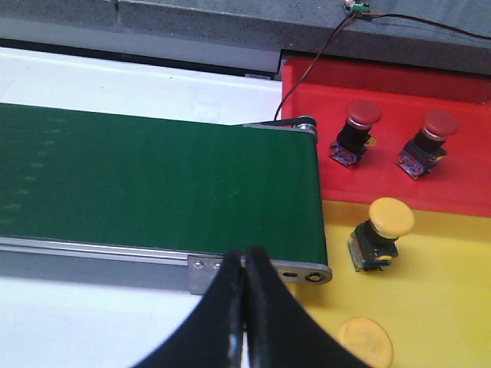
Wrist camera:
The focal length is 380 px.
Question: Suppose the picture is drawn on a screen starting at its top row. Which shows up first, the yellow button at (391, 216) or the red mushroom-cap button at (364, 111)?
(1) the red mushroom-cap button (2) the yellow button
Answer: (1)

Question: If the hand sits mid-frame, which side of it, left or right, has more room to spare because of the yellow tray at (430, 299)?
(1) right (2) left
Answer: (2)

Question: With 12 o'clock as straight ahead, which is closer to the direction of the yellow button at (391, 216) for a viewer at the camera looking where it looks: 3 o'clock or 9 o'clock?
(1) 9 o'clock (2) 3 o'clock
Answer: (2)

